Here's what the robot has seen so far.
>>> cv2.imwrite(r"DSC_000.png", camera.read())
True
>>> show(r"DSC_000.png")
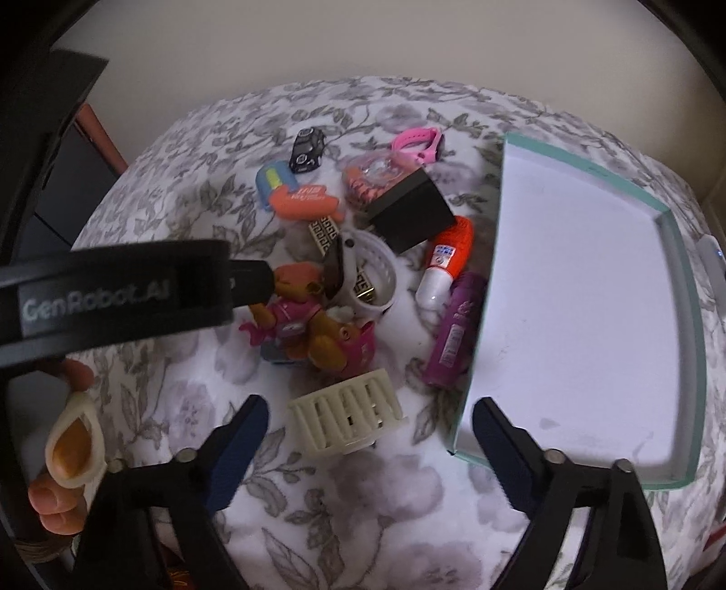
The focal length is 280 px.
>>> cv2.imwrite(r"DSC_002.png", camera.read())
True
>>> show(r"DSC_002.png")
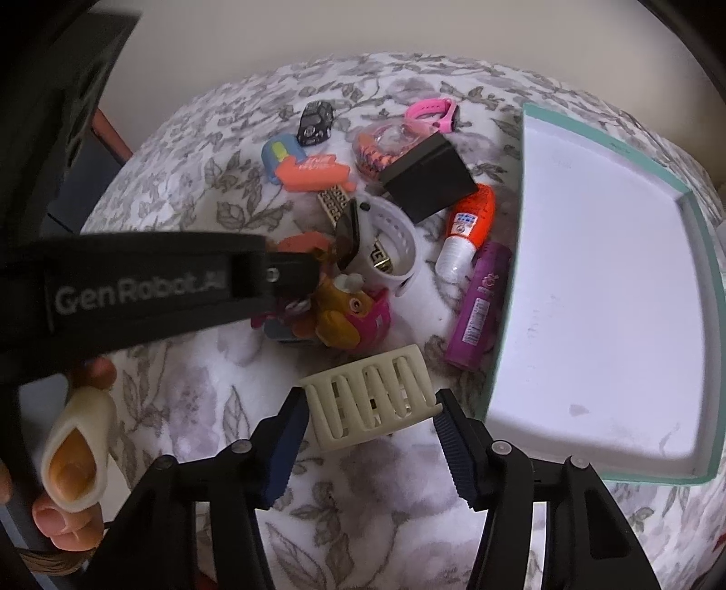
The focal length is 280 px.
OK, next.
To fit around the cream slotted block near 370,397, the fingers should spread 3 cm.
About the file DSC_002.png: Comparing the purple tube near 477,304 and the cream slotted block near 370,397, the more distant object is the purple tube.
